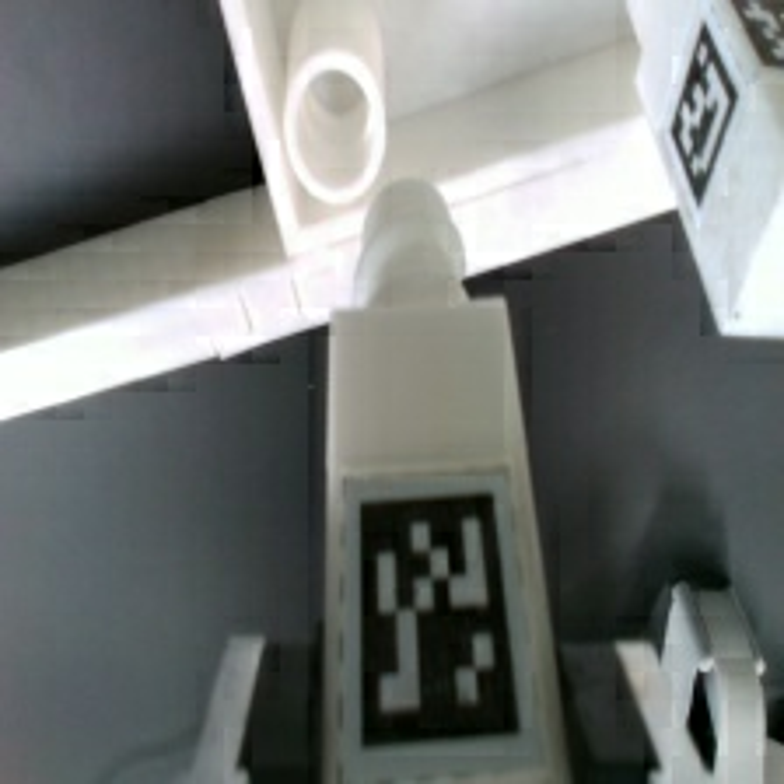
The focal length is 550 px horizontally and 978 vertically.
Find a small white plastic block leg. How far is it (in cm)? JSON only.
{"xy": [337, 113], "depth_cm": 19.9}
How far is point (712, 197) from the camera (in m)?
0.142
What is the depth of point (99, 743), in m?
0.432
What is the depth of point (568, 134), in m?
0.188
